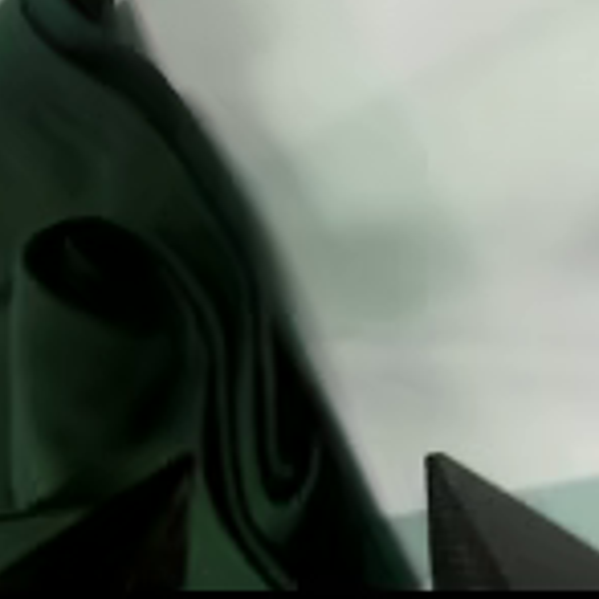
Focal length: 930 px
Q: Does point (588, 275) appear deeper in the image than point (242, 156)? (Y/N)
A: N
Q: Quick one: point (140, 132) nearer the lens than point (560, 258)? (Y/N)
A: N
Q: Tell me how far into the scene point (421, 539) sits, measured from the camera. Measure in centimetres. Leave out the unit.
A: 21.4
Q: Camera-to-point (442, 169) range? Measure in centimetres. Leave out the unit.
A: 17.5
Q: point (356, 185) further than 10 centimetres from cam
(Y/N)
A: Y
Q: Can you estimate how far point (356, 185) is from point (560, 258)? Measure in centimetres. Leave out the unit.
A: 4.3
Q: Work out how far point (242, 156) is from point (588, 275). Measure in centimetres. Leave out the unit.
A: 7.7
